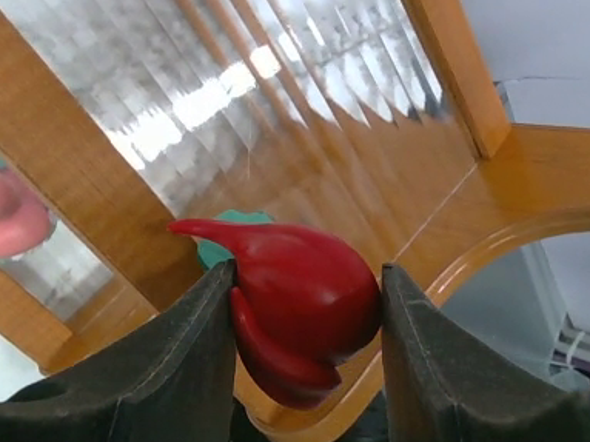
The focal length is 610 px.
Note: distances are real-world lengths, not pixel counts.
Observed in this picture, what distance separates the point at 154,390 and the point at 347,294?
60 mm

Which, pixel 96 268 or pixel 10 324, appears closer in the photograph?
pixel 10 324

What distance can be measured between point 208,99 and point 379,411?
0.183 meters

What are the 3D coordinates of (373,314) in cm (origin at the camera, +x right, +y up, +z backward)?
(1.7, -2.1, -13.3)

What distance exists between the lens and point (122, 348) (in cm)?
9.4

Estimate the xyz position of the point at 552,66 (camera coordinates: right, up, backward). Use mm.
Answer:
(186, 112, -420)

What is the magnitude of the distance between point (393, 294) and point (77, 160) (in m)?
0.078

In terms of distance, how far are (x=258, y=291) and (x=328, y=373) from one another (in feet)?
0.076

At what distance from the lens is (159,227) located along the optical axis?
6.16 inches

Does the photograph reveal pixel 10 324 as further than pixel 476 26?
No

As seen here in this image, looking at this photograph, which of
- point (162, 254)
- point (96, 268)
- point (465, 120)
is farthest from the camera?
point (96, 268)

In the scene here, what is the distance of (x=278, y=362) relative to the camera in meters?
0.127

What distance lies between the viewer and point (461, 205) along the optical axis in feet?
0.713

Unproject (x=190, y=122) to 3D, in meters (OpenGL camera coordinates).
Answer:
(-0.055, 0.053, -0.324)

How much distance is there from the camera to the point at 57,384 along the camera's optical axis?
80 mm

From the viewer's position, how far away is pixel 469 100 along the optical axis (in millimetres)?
214

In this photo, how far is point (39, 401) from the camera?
7.0 cm

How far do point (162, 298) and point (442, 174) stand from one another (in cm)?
11.7

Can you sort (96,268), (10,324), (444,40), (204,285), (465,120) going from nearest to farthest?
(204,285)
(444,40)
(465,120)
(10,324)
(96,268)

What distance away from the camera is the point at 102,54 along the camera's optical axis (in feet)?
0.957

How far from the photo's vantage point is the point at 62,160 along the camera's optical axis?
139 mm
